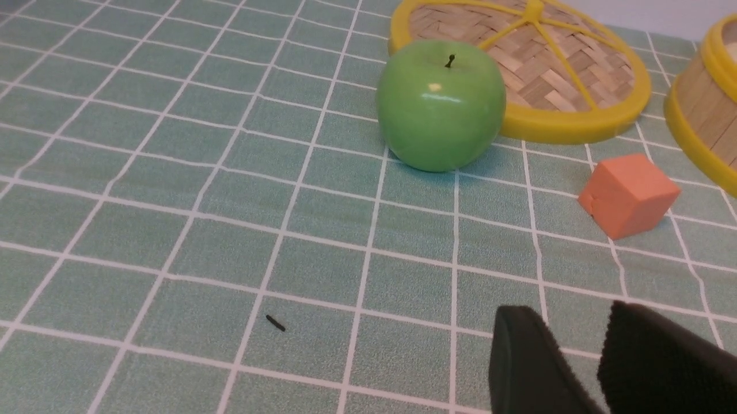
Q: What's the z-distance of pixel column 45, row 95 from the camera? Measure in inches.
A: 12.7 inches
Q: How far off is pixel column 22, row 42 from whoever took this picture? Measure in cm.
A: 35.7 centimeters
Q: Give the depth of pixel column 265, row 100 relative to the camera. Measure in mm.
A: 353 millimeters
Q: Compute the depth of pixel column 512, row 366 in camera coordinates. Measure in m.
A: 0.094 meters
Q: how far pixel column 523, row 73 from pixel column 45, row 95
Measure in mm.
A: 320 millimeters
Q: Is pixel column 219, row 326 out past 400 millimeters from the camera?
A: No
